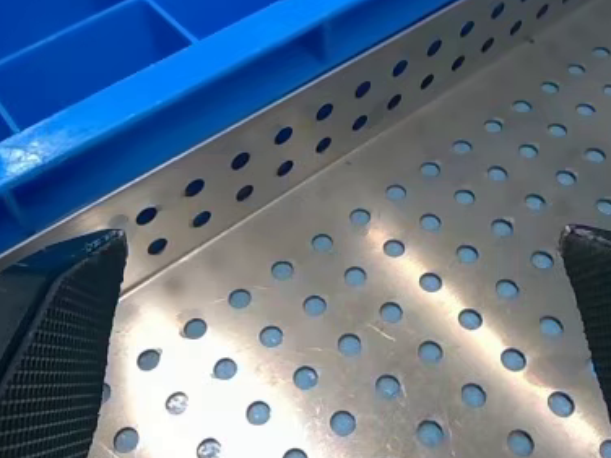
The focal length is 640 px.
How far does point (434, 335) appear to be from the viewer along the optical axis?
18.3 centimetres

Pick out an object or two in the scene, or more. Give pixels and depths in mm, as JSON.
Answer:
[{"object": "steel tray", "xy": [442, 322], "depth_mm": 185}]

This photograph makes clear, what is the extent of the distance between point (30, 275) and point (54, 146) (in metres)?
0.073

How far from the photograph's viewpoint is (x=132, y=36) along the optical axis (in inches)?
7.91

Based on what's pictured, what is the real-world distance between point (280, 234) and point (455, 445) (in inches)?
3.04

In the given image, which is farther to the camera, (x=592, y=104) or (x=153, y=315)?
(x=592, y=104)

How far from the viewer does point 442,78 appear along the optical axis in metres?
0.228

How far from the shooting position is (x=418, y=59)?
20.8cm

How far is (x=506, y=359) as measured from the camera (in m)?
0.180

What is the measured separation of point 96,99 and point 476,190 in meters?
0.123

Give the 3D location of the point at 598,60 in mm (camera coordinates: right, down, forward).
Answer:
(112, -65, 246)

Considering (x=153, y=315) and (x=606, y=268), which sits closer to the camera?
(x=606, y=268)

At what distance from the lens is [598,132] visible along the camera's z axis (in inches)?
8.94

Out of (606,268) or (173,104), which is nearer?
(606,268)

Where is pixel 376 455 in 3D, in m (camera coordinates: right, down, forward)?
(0.017, 0.056, 0.165)

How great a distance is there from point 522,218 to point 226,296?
95 mm

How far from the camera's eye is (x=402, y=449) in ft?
0.545

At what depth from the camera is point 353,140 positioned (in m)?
0.216
